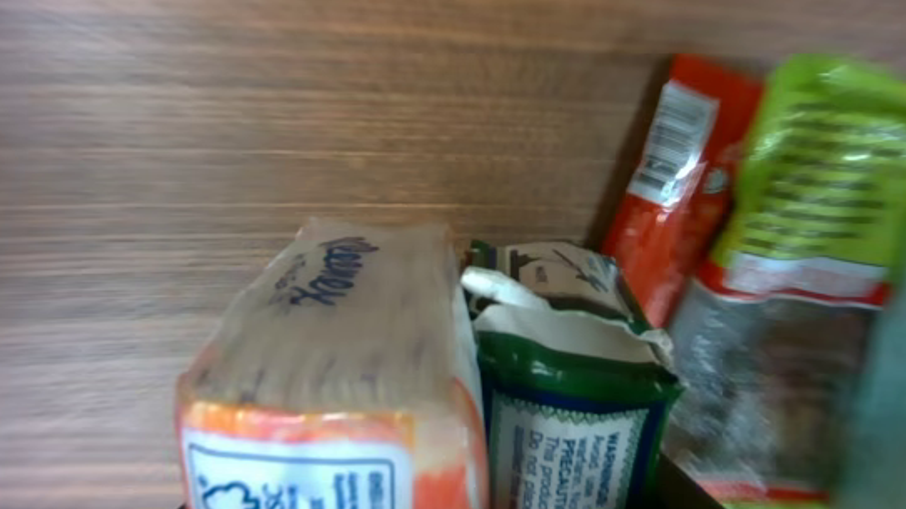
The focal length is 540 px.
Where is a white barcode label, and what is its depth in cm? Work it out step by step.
Location: (683, 120)
Opposite edges: (654, 202), (693, 90)
Size in the image = sqrt((693 - 654)**2 + (202 - 90)**2) = 119 px
Physical size ~ 3.2 cm
Depth = focal length * physical size / size in the image = 540 * 3.2 / 119 = 14.5 cm
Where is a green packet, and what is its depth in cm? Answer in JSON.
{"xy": [579, 381], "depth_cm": 6.0}
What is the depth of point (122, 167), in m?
0.145
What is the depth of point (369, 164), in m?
0.153
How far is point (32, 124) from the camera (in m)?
0.139
